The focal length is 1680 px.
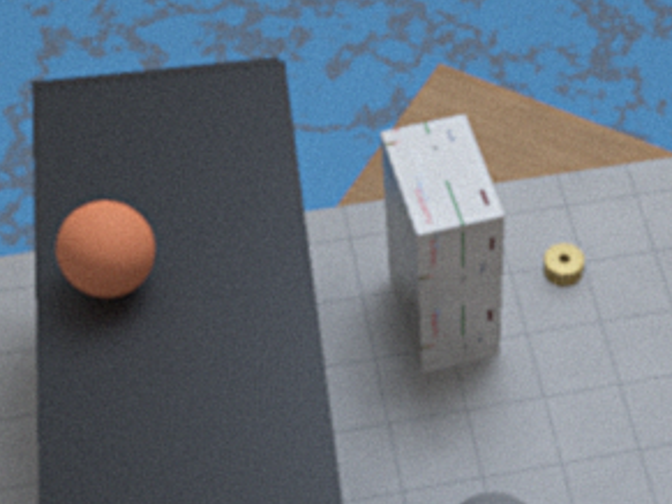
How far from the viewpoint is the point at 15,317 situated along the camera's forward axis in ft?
4.355

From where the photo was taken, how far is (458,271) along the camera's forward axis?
118.2 centimetres

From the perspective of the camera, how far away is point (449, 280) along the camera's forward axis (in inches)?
46.77

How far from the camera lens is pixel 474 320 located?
48.56 inches

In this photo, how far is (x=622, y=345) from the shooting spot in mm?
1277

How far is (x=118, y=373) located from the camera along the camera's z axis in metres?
1.009

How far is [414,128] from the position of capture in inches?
47.13
